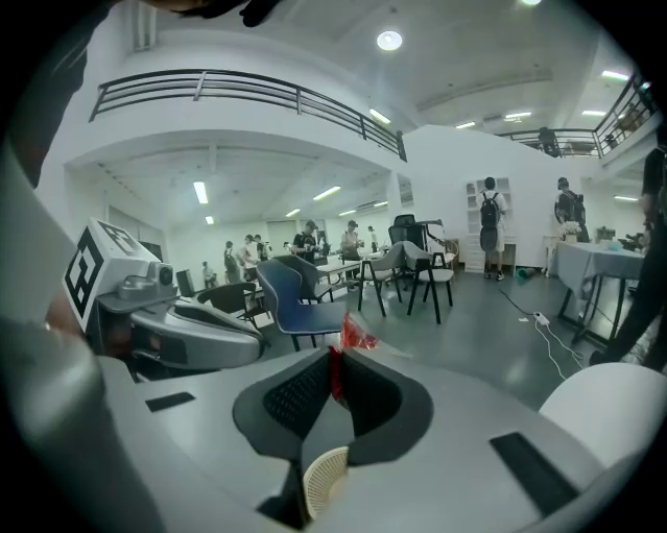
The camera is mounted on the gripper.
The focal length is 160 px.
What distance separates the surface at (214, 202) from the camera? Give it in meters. That's 3.794 meters.
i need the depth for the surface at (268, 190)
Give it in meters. The camera is 4.012 meters from the surface at (268, 190).
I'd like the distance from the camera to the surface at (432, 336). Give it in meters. The depth is 1.212 meters.
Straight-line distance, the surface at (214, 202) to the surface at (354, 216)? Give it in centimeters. Just about 504.1 centimeters.
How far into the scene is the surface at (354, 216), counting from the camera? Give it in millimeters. The depth is 6354 millimeters.
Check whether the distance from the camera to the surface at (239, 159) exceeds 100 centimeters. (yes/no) Yes
